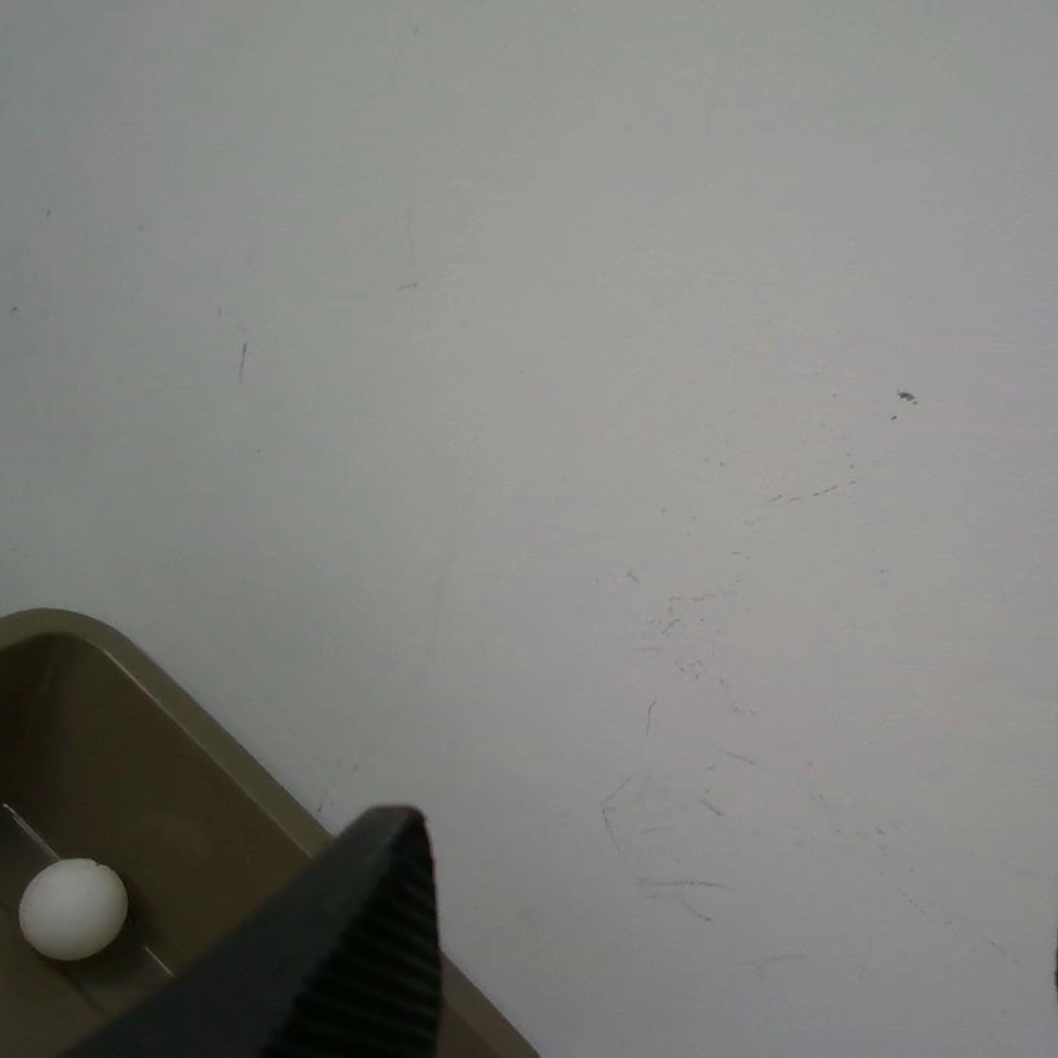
[INFO] the white table tennis ball seen at (71, 916) width across (centimetres): 4
[INFO] viewer distance to the white table tennis ball seen at (71, 916) (centimetres): 53
